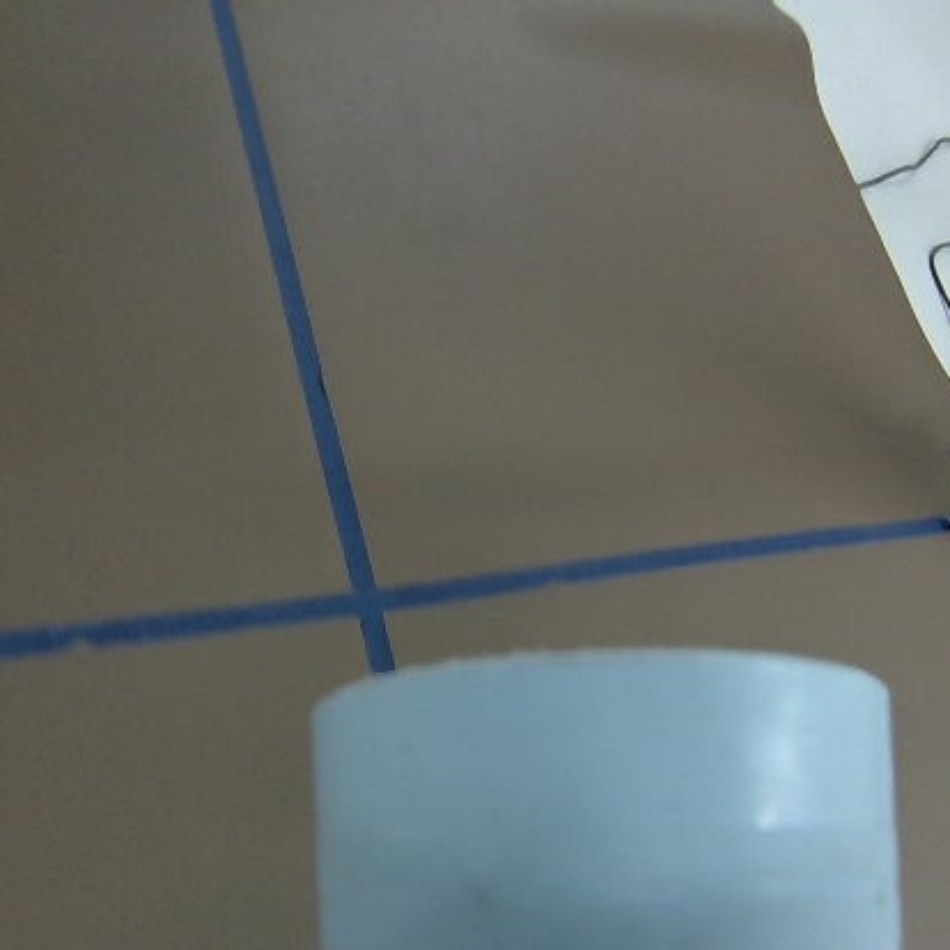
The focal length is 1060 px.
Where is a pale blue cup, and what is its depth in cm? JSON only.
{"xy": [609, 866], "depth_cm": 10.7}
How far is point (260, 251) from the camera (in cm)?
44.3
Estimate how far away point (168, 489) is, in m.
0.383
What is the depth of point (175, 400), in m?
0.398
